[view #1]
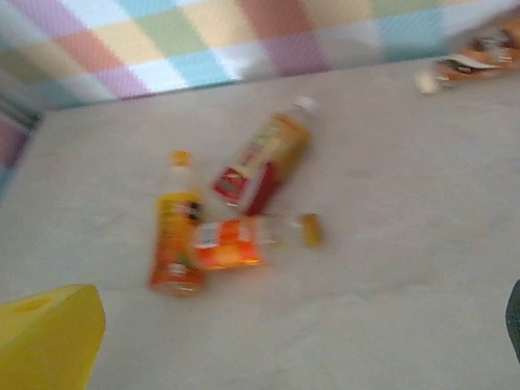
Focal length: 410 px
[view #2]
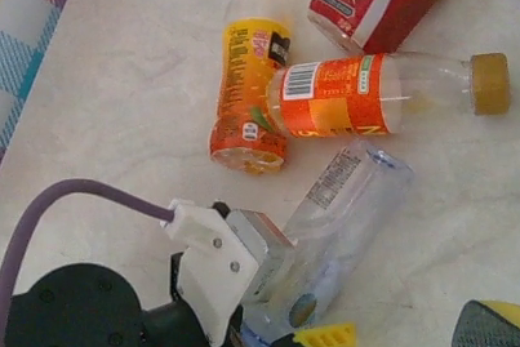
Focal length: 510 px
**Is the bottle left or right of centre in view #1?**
Left.

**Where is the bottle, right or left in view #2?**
Right.

